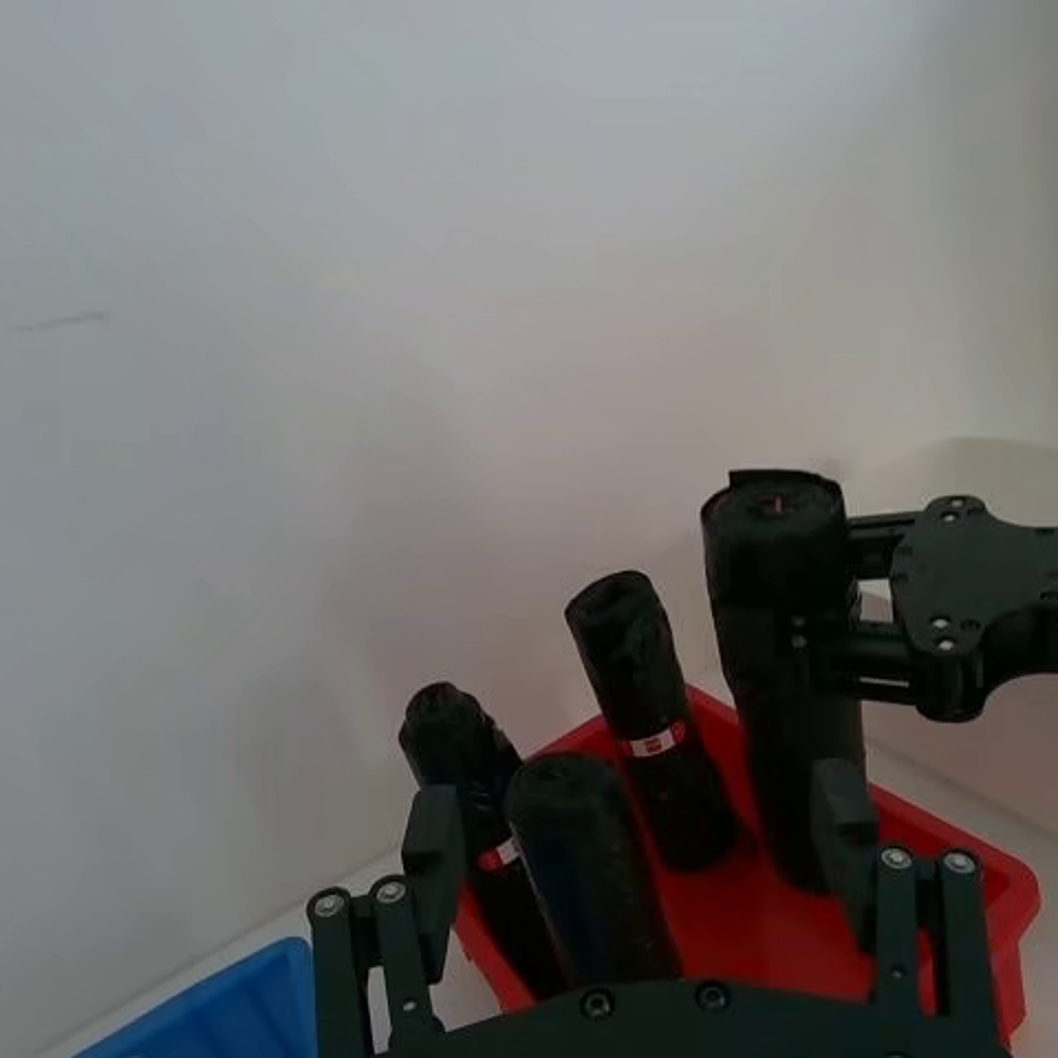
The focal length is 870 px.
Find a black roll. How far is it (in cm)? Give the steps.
Location: (569, 814)
Opposite edges: (539, 893), (644, 854)
Apparent size = √((644 − 539)² + (893 − 854)²) = 112 px
Real size ≈ 3.7 cm
Distance from the camera = focal length × real size / apparent size = 870 × 3.7 / 112 = 28.7 cm
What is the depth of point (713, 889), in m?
0.44
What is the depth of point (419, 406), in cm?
50.4
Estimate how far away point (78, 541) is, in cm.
43.2
